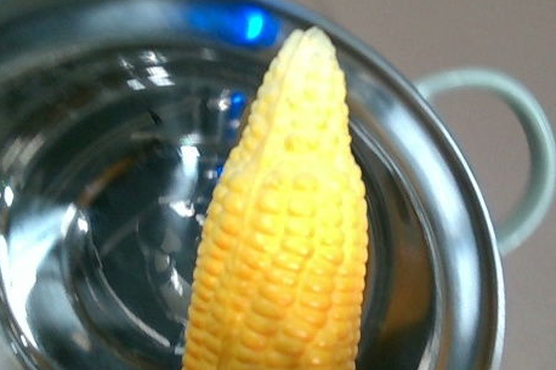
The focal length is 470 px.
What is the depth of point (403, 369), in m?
0.185
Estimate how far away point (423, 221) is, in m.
0.168
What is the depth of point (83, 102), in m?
0.188
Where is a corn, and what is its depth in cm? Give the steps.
Pixel: (282, 260)
Endpoints: (195, 268), (363, 286)
Span in the image = sqrt((363 - 195)^2 + (286 - 268)^2) = 169 px
Physical span: about 4.1 cm
Depth = focal length * physical span / span in the image = 470 * 4.1 / 169 = 11.4 cm
